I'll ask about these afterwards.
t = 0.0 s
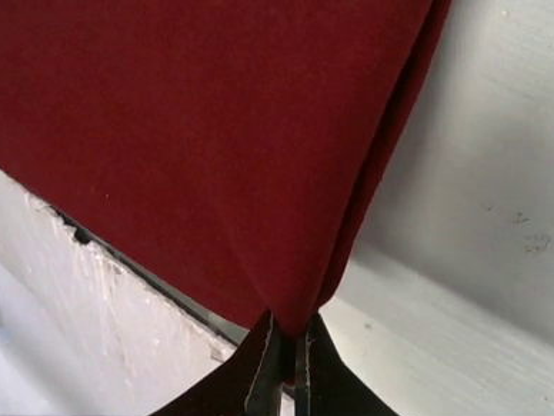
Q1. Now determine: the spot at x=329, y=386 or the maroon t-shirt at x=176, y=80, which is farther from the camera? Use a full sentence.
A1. Given the spot at x=329, y=386 and the maroon t-shirt at x=176, y=80, the farther one from the lens is the maroon t-shirt at x=176, y=80.

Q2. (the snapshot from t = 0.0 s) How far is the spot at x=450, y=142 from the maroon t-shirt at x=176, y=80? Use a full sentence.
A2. As the crow flies, the spot at x=450, y=142 to the maroon t-shirt at x=176, y=80 is 85 mm.

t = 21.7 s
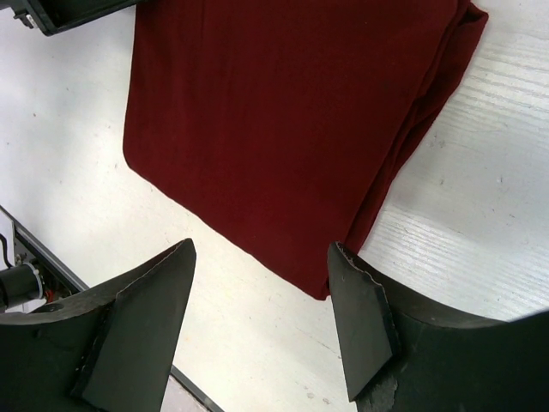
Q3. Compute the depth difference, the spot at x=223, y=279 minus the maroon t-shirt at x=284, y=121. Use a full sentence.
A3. The depth of the spot at x=223, y=279 minus the depth of the maroon t-shirt at x=284, y=121 comes out to 95 mm.

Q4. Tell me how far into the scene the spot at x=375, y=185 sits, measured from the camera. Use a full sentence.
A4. The distance between the lens and the spot at x=375, y=185 is 205 mm.

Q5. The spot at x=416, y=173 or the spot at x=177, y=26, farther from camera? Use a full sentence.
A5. When the spot at x=416, y=173 and the spot at x=177, y=26 are compared by camera distance, the farther is the spot at x=177, y=26.

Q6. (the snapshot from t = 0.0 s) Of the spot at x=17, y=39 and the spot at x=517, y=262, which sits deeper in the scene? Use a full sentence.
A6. Of the two, the spot at x=17, y=39 and the spot at x=517, y=262, the farther is the spot at x=17, y=39.

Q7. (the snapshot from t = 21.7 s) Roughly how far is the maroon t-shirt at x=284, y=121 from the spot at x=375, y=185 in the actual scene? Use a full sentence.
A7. Between the maroon t-shirt at x=284, y=121 and the spot at x=375, y=185, the distance is 76 mm.

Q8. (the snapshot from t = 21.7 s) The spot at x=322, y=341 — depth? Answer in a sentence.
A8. The distance between the camera and the spot at x=322, y=341 comes out to 276 mm.

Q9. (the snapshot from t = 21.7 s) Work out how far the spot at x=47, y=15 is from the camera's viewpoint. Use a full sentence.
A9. In camera coordinates, the spot at x=47, y=15 has a depth of 230 mm.

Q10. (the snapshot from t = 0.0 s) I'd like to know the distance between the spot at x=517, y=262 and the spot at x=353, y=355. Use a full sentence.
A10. Measured point to point, the spot at x=517, y=262 and the spot at x=353, y=355 are 78 mm apart.

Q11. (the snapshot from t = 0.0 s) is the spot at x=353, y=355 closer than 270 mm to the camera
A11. Yep.

